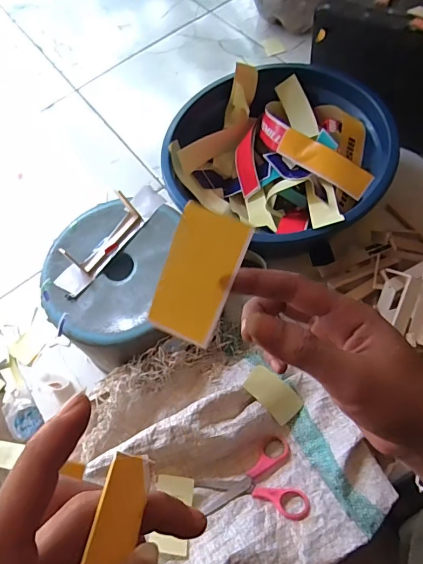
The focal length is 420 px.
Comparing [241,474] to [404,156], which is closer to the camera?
[241,474]

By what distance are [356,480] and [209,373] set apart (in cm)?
21.3

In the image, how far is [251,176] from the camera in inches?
27.76

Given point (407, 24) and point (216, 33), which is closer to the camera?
point (407, 24)

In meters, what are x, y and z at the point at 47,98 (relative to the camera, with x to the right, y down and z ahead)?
(-0.384, -0.428, 0.982)

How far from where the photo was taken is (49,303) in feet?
1.850

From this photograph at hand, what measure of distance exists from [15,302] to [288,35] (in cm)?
81.6

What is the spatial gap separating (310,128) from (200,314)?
0.577m

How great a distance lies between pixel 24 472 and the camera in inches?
5.53

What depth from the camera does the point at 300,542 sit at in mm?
460

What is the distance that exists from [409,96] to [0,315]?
791 millimetres

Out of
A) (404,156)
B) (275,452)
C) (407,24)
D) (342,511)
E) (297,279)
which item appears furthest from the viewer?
(404,156)

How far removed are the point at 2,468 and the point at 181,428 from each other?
1.522ft

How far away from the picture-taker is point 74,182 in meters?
0.879

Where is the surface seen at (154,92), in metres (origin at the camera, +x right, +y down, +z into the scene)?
(-0.130, -0.434, 0.961)

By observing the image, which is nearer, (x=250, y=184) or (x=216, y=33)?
(x=250, y=184)

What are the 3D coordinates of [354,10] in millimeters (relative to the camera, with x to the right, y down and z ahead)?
(219, -416, 644)

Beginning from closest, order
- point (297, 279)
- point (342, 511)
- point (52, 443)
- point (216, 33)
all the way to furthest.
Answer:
1. point (52, 443)
2. point (297, 279)
3. point (342, 511)
4. point (216, 33)

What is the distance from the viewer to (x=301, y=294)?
254 mm

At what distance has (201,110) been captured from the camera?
0.719 m

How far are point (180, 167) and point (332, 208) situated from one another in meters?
0.249

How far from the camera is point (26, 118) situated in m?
0.971

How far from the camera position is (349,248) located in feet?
2.229
